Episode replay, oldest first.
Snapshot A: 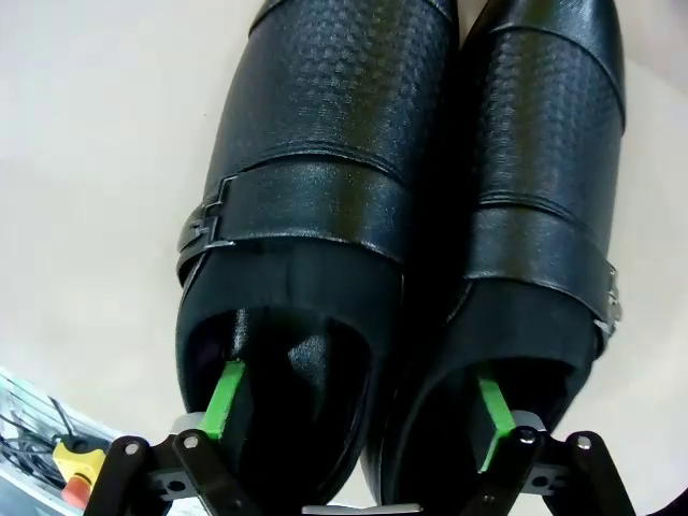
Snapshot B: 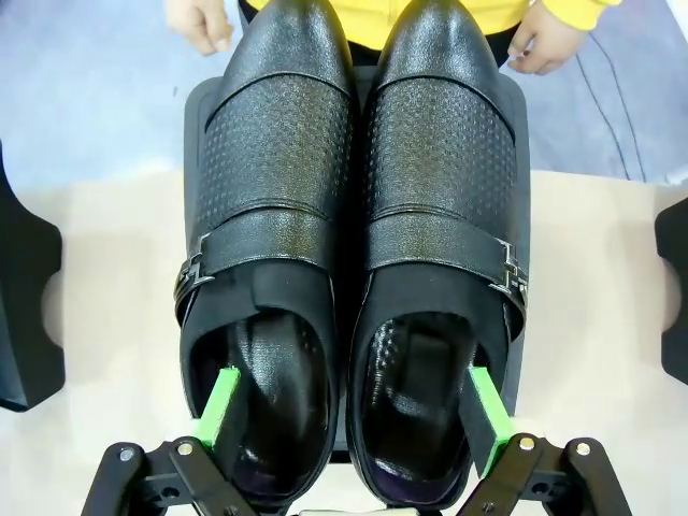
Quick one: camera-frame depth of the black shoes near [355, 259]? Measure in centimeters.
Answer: Roughly 15.5 cm.
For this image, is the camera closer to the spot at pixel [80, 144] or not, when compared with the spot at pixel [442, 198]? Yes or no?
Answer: no
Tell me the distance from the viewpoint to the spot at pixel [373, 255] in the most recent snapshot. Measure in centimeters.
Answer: Depth: 14.3 cm.
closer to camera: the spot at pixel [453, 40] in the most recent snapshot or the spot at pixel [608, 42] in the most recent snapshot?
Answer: The spot at pixel [453, 40] in the most recent snapshot is closest.
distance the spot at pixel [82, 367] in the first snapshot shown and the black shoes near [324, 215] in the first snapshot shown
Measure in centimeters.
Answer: Best guess: 23.3 cm.
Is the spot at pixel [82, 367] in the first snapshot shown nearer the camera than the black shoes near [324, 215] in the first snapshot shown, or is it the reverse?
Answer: That would be the black shoes near [324, 215] in the first snapshot shown.
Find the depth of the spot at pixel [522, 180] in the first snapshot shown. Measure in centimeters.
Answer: That's 10.2 cm.
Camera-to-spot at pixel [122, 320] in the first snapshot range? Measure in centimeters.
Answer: 20.7 cm, roughly.
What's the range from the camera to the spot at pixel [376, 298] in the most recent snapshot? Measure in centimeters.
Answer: Around 13.5 cm.
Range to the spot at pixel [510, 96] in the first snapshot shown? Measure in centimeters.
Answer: Looks like 11.0 cm.
